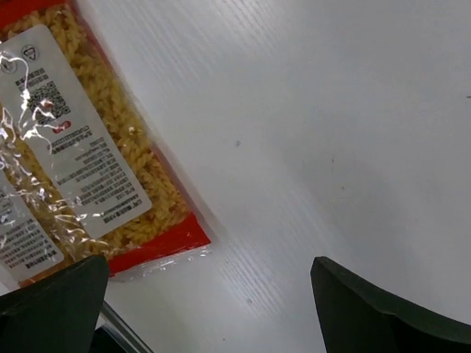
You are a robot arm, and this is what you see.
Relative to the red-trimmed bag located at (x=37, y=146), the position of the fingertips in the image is lower.
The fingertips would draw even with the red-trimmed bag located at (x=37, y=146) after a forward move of 107 mm.
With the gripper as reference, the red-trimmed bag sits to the left.
